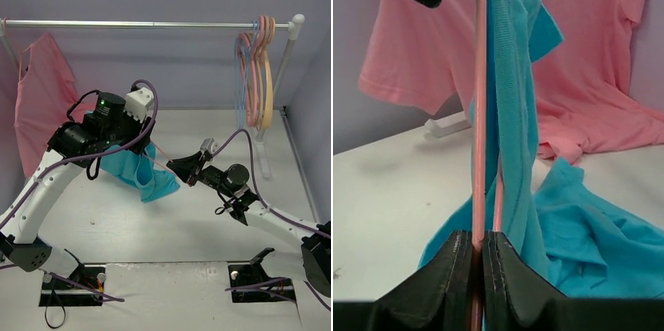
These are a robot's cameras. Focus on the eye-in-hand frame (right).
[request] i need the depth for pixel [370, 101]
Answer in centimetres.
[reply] Pixel [370, 101] sits about 70.9 centimetres away.
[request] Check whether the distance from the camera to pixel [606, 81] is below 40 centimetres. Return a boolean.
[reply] false
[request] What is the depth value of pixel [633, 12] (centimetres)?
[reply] 67.0 centimetres from the camera.
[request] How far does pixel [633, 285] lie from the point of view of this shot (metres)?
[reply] Pixel [633, 285] sits about 0.429 metres away.
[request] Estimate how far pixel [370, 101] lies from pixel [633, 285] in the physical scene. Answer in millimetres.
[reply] Looks like 540 millimetres.
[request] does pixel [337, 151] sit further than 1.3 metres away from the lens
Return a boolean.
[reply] false
